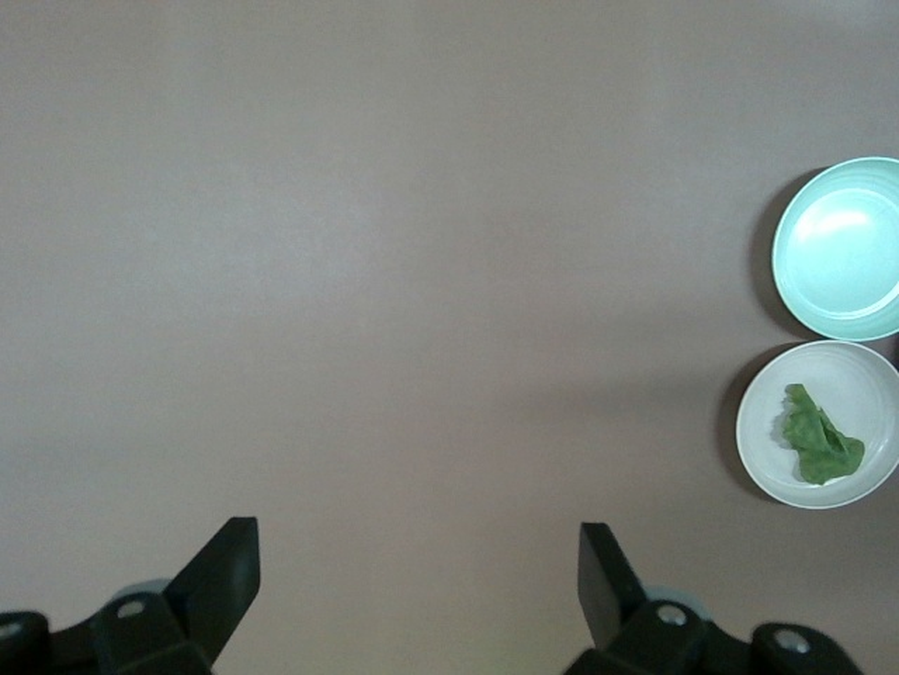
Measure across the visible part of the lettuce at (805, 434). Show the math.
Real size ≈ 9.8 cm
Endpoints: (782, 412), (845, 474)
Size in pixels = √((845 − 782)² + (474 − 412)²) = 88 px
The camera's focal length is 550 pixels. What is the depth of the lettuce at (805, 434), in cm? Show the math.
Depth = focal length × real size / size in pixels = 550 × 9.8 / 88 = 61.2 cm
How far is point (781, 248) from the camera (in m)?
0.598
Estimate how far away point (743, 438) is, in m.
0.627
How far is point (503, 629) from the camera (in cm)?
67.9
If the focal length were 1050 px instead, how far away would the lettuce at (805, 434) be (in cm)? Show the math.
Depth = focal length × real size / size in pixels = 1050 × 9.8 / 88 = 116.9 cm
